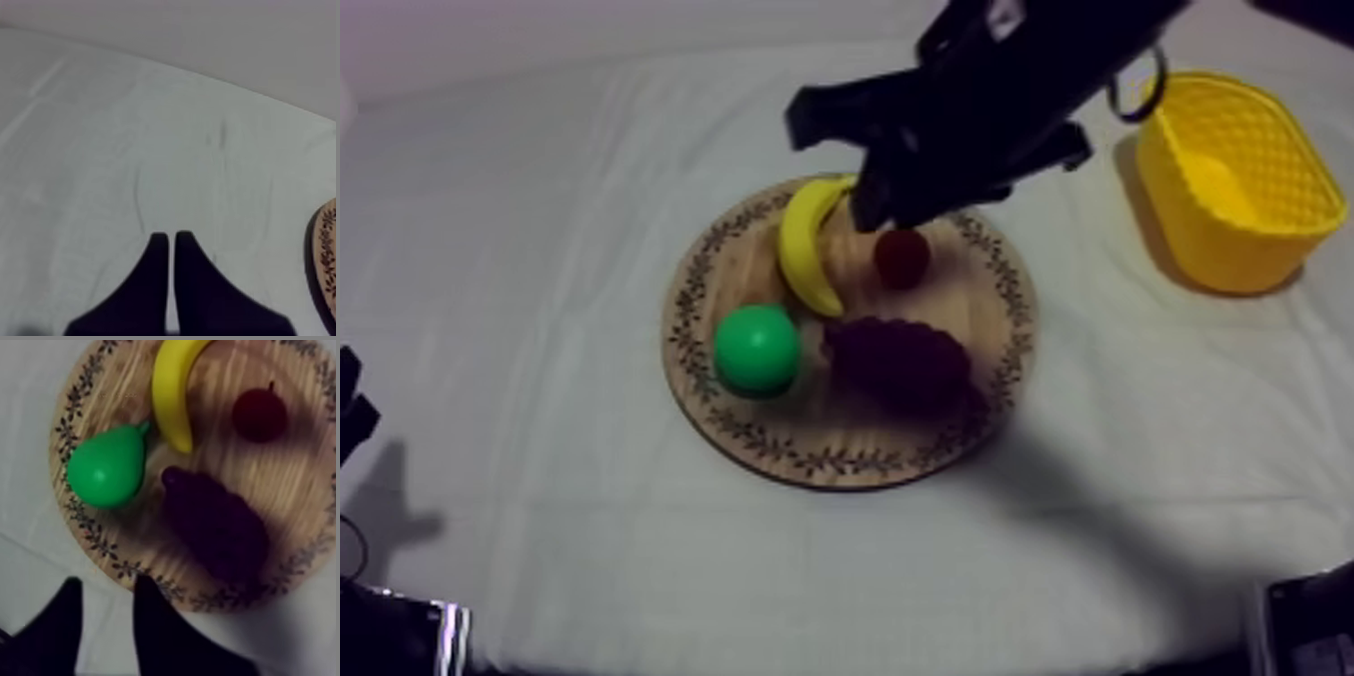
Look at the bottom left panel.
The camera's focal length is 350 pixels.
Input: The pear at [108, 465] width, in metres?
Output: approx. 0.067m
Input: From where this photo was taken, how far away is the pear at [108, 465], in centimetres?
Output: approx. 29.1cm
